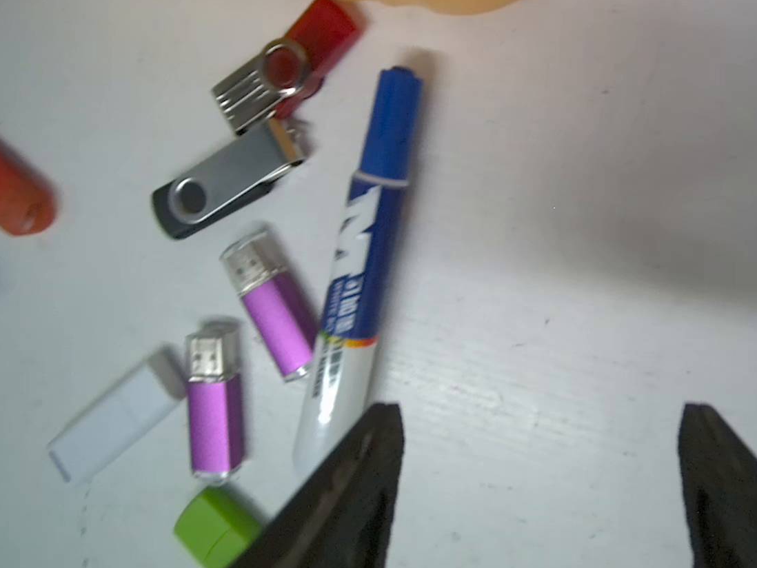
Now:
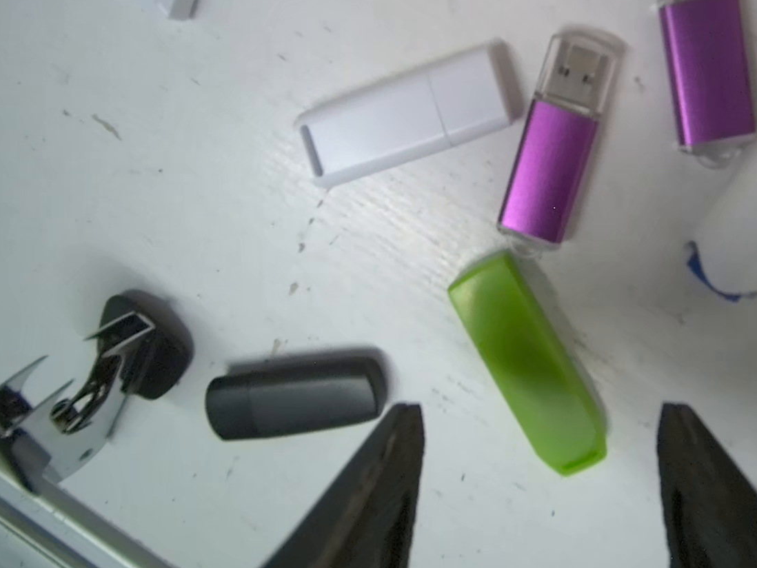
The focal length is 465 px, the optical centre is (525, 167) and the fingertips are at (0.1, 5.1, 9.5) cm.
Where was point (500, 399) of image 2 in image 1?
out of view
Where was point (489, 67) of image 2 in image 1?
[151, 372]
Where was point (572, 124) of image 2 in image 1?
[216, 387]
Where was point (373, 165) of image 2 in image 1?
[104, 461]
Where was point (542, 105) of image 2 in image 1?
[193, 383]
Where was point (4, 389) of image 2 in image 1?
out of view
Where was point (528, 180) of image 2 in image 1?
[202, 434]
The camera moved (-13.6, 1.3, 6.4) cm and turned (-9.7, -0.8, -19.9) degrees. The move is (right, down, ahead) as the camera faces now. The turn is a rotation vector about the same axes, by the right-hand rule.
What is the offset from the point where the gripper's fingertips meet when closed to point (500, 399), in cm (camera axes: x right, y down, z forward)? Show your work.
In image 1: out of view, so can't triangulate
Estimated depth ≈ 13.4 cm
Right of the camera ≈ -0.7 cm
Down from the camera ≈ 6.3 cm
From the fingertips = (right, down, depth) - fingertips = (-0.7, 6.3, 13.4) - (0.1, 5.1, 9.5) = (-0.8, 1.2, 3.9) cm
Would the fingertips close on that exact spot? no
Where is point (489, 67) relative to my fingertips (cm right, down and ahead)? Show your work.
In image 1: (151, 372)
Lens distortion: small
Without the rotation = (151, 372) rotated by (9.7, 0.8, 19.9) degrees = (142, 155)
Disparity in x = 142 - 489 = -347 px
Pixels from centre = 142 - 525 = -383 px
Depth = (focal length × move right - pixels from centre × move ahead) / disparity = (465 × (-13.6) - (-383) × 6.4) / (-347) = (-6324 - (-2451.2)) / (-347) = -3872.8 / (-347) = 11.2 cm
Right of the camera ≈ -0.9 cm
Down from the camera ≈ -2.2 cm
From the fingertips = (right, down, depth) - fingertips = (-0.9, -2.2, 11.2) - (0.1, 5.1, 9.5) = (-1.0, -7.3, 1.7) cm
Would the fingertips close on that exact spot? no
